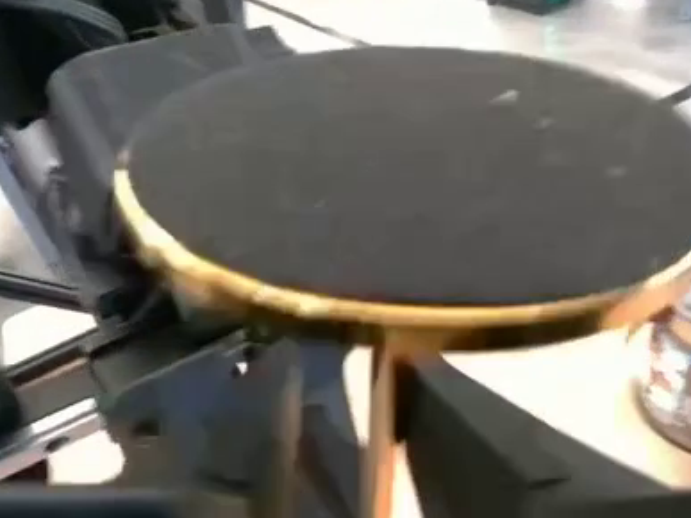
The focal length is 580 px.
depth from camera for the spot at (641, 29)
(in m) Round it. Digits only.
3.2
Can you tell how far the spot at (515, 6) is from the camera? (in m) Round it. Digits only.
3.7
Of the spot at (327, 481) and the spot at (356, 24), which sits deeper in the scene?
spot at (356, 24)
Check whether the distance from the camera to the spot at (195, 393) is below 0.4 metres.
yes
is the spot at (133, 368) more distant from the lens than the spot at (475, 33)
no
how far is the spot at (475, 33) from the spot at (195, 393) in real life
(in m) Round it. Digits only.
3.7
